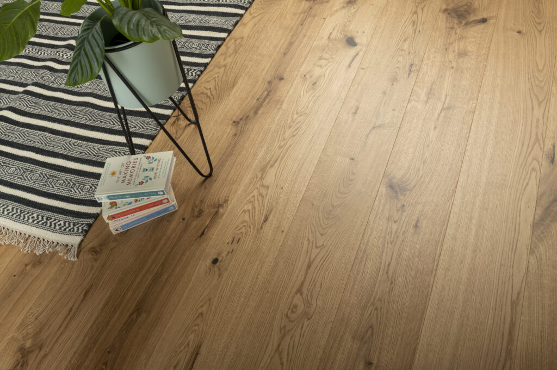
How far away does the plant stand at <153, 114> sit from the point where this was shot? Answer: 1624 millimeters
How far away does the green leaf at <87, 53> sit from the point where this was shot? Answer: 1410 millimeters
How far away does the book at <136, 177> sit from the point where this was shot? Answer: 1672 millimeters
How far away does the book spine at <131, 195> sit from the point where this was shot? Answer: 1658 millimeters
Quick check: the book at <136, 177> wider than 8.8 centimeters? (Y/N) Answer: Y
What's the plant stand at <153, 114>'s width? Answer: 251 millimeters
